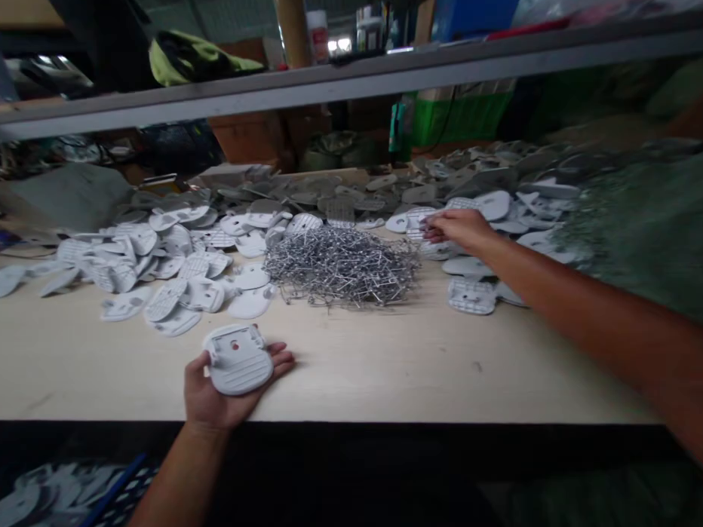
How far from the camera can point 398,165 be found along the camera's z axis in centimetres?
110.4

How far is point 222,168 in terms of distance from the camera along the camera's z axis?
98.2 cm

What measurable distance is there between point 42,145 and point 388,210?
102.0cm

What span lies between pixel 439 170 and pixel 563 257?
2.138ft

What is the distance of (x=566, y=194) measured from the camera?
0.617 metres

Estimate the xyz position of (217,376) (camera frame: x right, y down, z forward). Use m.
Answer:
(-0.187, 0.208, 0.311)

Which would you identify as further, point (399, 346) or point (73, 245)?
point (73, 245)

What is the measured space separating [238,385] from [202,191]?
735 millimetres

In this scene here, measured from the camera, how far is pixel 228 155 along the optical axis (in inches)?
92.17

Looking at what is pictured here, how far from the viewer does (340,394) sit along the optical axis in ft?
1.196

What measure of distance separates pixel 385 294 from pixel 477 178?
0.562 meters

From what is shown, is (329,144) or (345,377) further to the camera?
(329,144)

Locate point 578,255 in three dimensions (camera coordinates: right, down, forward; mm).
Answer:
(416, -20, 499)

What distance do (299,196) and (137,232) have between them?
0.490m

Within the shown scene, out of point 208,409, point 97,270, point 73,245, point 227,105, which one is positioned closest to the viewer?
point 208,409

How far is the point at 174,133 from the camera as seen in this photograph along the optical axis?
9.516 ft

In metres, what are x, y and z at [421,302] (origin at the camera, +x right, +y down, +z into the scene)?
(0.134, 0.102, 0.490)

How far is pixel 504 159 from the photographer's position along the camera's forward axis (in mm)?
877

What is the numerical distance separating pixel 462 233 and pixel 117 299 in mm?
763

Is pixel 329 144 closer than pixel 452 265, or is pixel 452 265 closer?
pixel 452 265

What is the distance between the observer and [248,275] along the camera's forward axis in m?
0.569

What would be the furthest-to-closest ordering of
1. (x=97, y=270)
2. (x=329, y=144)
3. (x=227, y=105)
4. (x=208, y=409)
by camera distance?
1. (x=329, y=144)
2. (x=97, y=270)
3. (x=227, y=105)
4. (x=208, y=409)

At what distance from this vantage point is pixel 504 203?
613 millimetres
